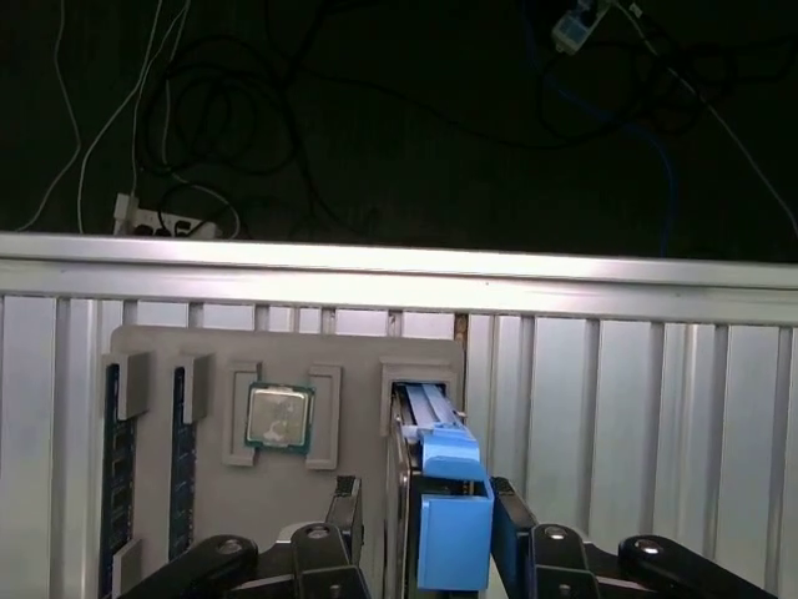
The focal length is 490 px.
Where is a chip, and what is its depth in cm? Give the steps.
Location: (278, 416)
Edges: (247, 413), (308, 420)
Span in pixels = sqrt((308 - 247)^2 + (420 - 413)^2) = 61 px
Actual span: about 3.4 cm
Depth = focal length * actual span / span in pixels = 490 * 3.4 / 61 = 27.3 cm
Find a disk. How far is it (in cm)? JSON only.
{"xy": [448, 498], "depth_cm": 13.9}
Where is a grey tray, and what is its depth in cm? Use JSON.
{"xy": [248, 350], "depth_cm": 28.5}
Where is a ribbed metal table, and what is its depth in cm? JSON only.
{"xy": [647, 413], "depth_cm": 29.9}
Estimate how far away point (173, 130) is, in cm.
112.4
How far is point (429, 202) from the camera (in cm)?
113.2
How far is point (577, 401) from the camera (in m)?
0.298
